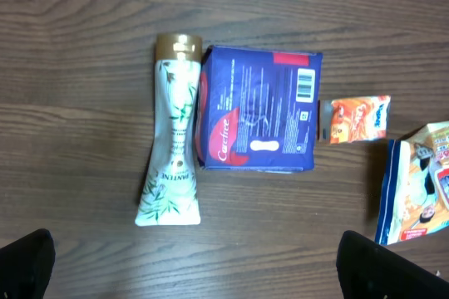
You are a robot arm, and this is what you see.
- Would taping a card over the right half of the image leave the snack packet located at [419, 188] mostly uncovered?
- no
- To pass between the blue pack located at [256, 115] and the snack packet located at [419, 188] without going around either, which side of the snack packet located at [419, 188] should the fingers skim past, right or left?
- left
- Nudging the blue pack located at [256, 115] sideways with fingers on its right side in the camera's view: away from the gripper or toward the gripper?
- toward the gripper
